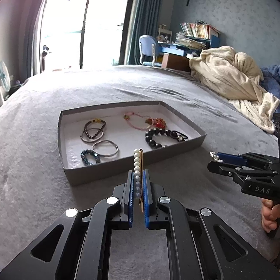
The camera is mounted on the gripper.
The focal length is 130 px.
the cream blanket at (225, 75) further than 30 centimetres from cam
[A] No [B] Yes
B
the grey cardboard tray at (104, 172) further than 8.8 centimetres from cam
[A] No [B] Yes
B
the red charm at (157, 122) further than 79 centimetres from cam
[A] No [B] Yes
A
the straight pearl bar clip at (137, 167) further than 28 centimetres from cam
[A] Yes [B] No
B
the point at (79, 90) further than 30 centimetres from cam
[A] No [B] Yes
B
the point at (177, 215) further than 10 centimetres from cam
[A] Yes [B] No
B
